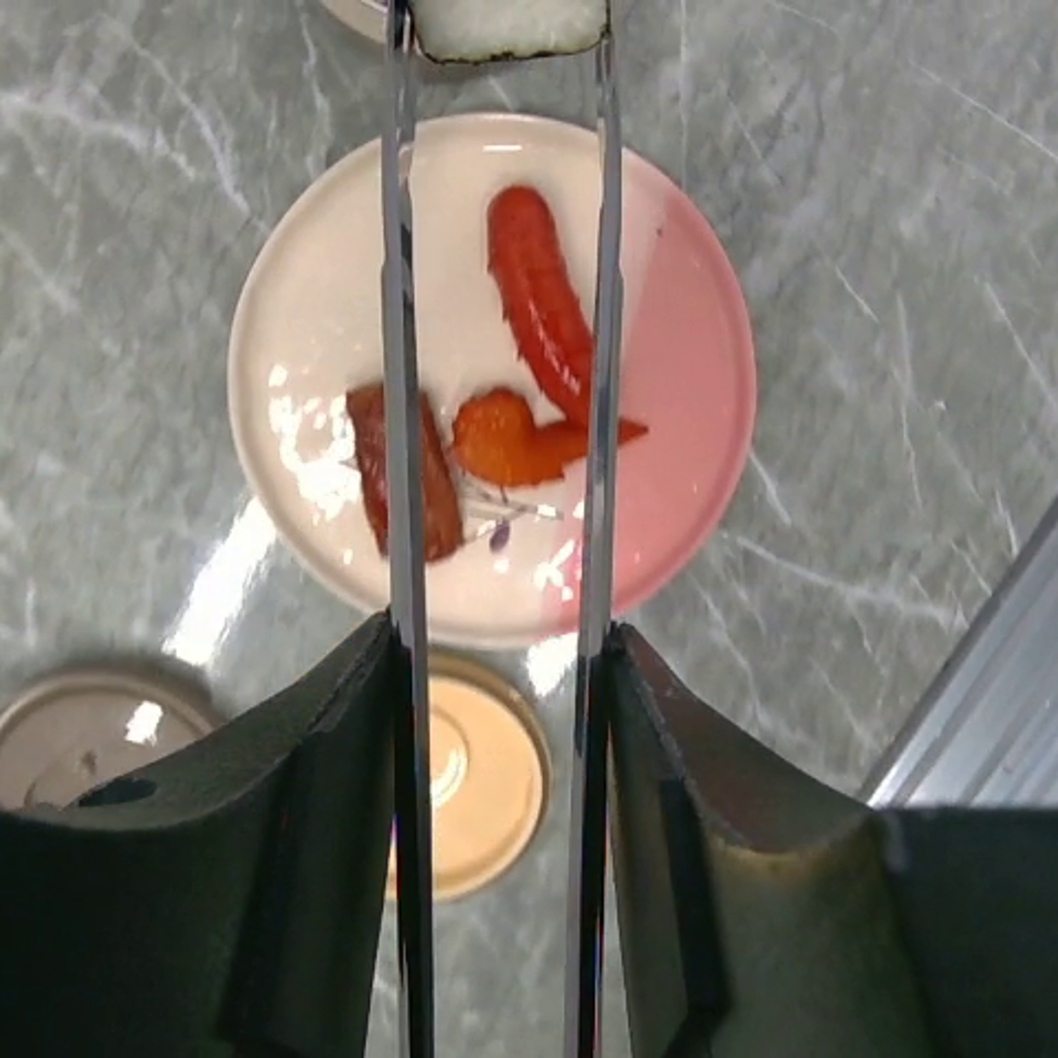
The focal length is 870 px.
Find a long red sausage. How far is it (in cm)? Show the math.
Position in the image: (543, 318)
Opposite edges: (503, 191), (581, 423)
Apparent size = √((581 − 503)² + (423 − 191)²) = 245 px
True size ≈ 9.0 cm
Depth = focal length × true size / apparent size = 870 × 9.0 / 245 = 32.0 cm
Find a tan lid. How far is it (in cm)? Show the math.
Position in the image: (490, 776)
Opposite edges: (489, 671), (489, 880)
Apparent size = 880 − 671 = 209 px
True size ≈ 9.6 cm
Depth = focal length × true size / apparent size = 870 × 9.6 / 209 = 40.0 cm
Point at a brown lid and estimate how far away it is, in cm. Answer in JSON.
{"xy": [89, 726], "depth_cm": 35.7}
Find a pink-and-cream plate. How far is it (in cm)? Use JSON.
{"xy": [305, 347], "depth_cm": 33.9}
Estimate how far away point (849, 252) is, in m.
0.36
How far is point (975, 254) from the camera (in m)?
0.37
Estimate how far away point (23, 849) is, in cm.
4.2
